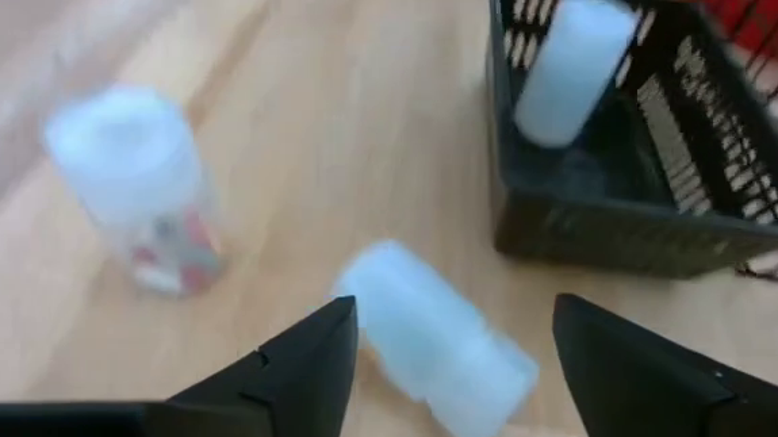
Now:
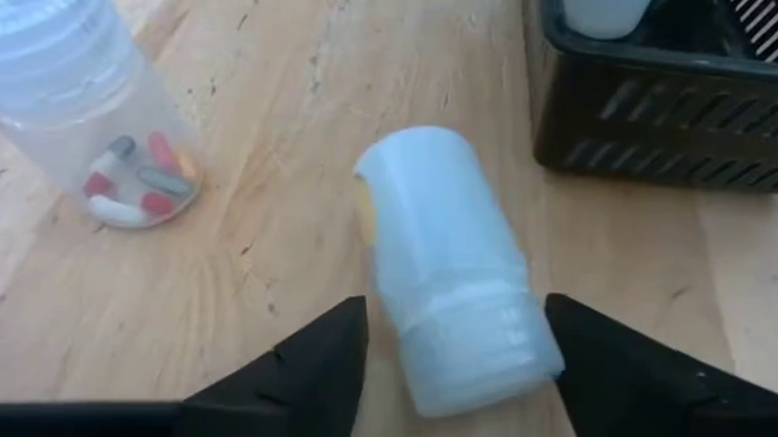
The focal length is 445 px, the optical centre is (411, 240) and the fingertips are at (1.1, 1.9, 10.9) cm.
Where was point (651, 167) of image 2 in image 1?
[580, 257]
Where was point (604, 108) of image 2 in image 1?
[542, 222]
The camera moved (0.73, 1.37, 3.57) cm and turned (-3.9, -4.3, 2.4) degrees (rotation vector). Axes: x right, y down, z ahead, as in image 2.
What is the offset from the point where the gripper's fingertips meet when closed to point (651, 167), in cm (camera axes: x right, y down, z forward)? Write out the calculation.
Match in image 1: (580, 257)
Lens distortion: small
Without the rotation = (580, 257) rotated by (3.9, 4.3, -2.4) degrees = (619, 219)
Disparity in y = 219 - 167 = 52 px
Pixels from centre = 219 - 240 = -21 px
Depth = (focal length * move down - pixels from centre * move ahead) / disparity = (445 * 1.37 - (-21) * 3.57) / 52 = (609.65 - (-74.97)) / 52 = 684.62 / 52 = 13.2 cm
Right of the camera = (x - centre x) * depth / focal length = (651 - 411) * 13.2 / 445 = 7.1 cm
Down from the camera = (y - centre y) * depth / focal length = (167 - 240) * 13.2 / 445 = -2.2 cm
Offset = (right, down, depth) - fingertips = (7.1, -2.2, 13.2) - (1.1, 1.9, 10.9) = (6.0, -4.1, 2.3) cm
Between the fingers? no
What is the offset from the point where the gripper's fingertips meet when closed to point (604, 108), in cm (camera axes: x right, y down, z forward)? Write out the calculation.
Match in image 1: (542, 222)
Lens distortion: small
Without the rotation = (542, 222) rotated by (3.9, 4.3, -2.4) degrees = (578, 184)
Disparity in y = 184 - 108 = 76 px
Pixels from centre = 184 - 240 = -56 px
Depth = (focal length * move down - pixels from centre * move ahead) / disparity = (445 * 1.37 - (-56) * 3.57) / 76 = (609.65 - (-199.92)) / 76 = 809.57 / 76 = 10.7 cm
Right of the camera = (x - centre x) * depth / focal length = (604 - 411) * 10.7 / 445 = 4.6 cm
Down from the camera = (y - centre y) * depth / focal length = (108 - 240) * 10.7 / 445 = -3.2 cm
Offset = (right, down, depth) - fingertips = (4.6, -3.2, 10.7) - (1.1, 1.9, 10.9) = (3.5, -5.1, -0.2) cm
Between the fingers? no
